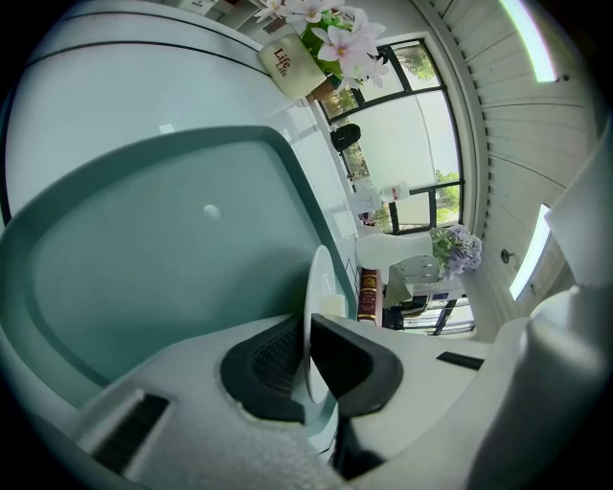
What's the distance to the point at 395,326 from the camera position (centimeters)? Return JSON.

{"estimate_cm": 218.1}

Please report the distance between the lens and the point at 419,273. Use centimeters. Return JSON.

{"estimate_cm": 250.0}

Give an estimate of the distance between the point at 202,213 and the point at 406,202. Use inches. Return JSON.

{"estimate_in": 131.9}

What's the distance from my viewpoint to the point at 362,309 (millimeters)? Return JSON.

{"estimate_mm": 343}

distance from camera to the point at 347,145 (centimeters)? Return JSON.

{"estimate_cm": 208.0}

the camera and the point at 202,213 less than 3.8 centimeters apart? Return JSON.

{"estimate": false}

